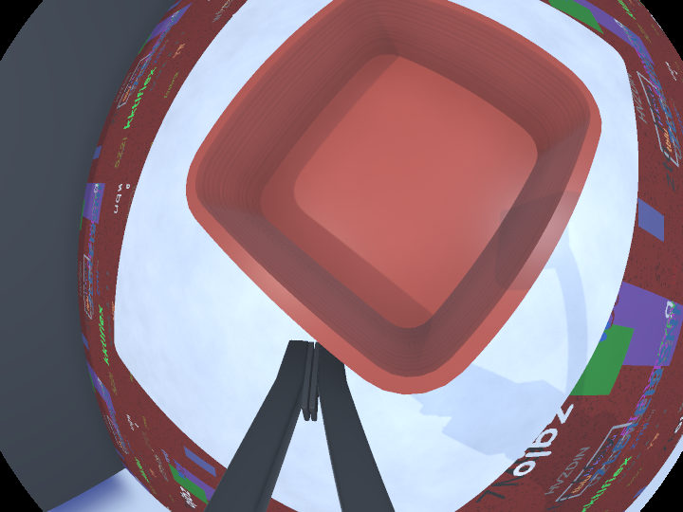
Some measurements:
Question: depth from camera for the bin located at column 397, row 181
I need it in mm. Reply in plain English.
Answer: It's about 126 millimeters away.

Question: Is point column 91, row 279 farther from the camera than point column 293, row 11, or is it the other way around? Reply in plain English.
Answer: My answer is point column 91, row 279.

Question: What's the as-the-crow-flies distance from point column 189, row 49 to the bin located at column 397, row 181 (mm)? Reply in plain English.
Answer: Looks like 316 millimeters.

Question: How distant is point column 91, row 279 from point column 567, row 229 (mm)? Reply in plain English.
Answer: Roughly 546 millimeters in a straight line.

